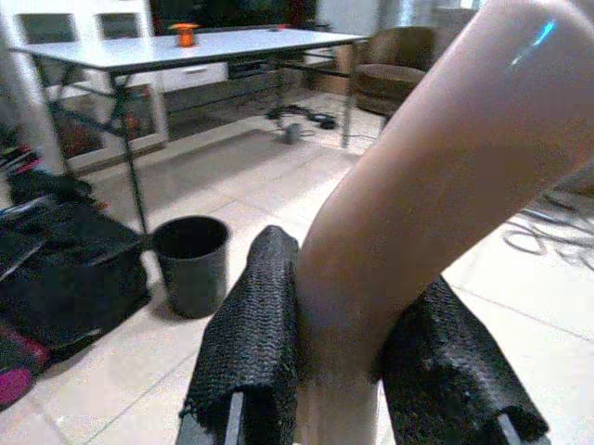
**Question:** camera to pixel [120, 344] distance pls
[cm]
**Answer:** About 101.4 centimetres

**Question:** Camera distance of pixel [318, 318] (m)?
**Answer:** About 0.068 metres

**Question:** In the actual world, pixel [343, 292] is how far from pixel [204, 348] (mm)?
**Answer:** About 25 millimetres

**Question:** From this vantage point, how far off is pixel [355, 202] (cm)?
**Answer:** About 6.2 centimetres

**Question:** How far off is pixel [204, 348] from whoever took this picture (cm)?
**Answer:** About 6.2 centimetres

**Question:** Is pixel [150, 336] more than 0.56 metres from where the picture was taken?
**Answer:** Yes

